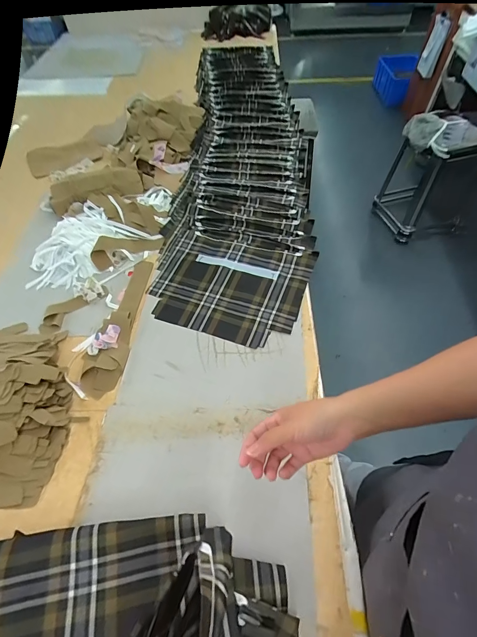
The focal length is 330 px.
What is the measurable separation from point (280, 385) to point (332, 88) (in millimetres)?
2203

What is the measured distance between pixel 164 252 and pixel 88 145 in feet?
1.782

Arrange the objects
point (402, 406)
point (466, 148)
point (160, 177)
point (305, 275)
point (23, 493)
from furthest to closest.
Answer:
point (466, 148), point (160, 177), point (305, 275), point (23, 493), point (402, 406)

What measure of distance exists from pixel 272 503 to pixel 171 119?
1.132m

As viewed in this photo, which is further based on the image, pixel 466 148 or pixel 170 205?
pixel 466 148

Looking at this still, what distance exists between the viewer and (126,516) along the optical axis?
503 millimetres

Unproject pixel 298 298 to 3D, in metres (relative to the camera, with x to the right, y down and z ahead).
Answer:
(0.134, -0.046, 0.732)

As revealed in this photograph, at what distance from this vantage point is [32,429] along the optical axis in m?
0.550

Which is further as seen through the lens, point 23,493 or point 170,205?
point 170,205

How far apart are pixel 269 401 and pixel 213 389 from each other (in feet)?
0.358

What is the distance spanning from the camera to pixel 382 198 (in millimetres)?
1761

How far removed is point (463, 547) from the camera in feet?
0.769

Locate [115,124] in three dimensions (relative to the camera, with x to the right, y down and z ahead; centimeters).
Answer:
(-42.5, -66.7, 112.4)

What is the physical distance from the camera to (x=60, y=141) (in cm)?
123.5

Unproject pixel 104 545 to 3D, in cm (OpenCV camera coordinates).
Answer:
(-18.3, 30.9, 44.5)

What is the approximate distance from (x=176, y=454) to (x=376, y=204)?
169.4 cm

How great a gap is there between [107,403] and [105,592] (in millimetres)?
286

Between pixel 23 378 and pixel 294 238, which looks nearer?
pixel 23 378

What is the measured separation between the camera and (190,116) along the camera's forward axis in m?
1.087

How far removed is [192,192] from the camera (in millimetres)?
949

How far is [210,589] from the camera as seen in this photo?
250 mm

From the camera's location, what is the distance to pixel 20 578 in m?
0.417

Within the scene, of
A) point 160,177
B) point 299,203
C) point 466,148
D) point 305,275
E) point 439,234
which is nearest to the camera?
point 305,275
